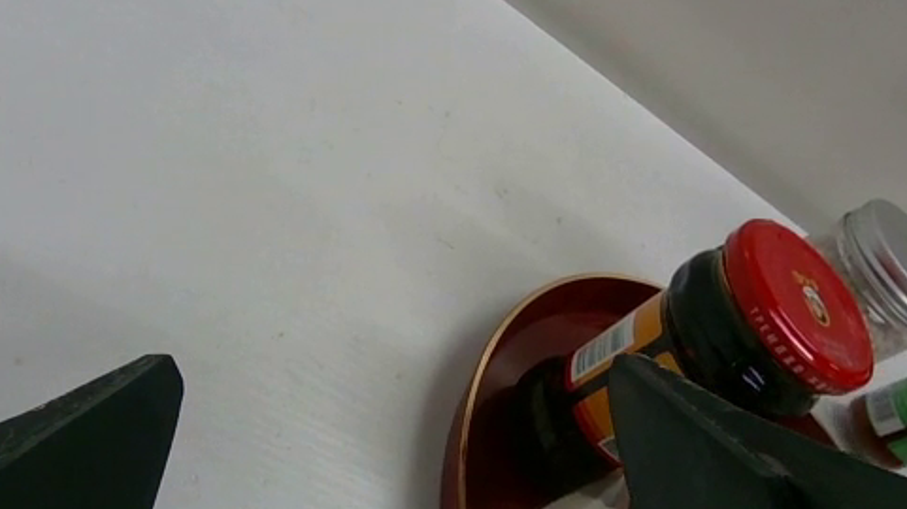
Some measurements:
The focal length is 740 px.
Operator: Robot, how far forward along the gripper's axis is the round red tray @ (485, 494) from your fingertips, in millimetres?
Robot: Approximately 45 mm.
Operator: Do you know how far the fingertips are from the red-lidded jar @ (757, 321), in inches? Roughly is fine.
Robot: Close to 5 in.
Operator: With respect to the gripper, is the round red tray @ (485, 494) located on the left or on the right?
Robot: Easy: right.
